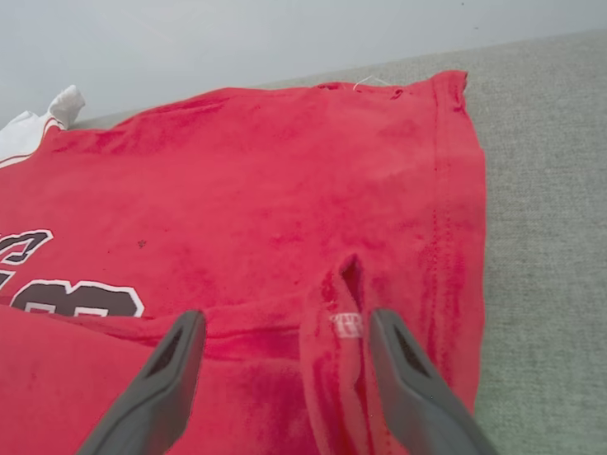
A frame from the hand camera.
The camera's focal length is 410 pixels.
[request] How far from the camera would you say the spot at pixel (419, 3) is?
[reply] 406 mm
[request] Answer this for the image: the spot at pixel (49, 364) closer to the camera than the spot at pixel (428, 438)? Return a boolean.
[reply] false
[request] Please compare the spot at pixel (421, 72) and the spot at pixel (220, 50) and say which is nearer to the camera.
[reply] the spot at pixel (421, 72)
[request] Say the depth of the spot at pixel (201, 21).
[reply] 434 mm
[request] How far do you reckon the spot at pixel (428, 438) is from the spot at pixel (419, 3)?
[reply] 430 mm
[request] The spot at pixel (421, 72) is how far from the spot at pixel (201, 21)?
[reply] 276 mm
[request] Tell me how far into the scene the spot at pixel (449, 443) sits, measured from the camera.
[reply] 67 mm
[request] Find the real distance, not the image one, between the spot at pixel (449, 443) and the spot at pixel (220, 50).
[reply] 470 mm
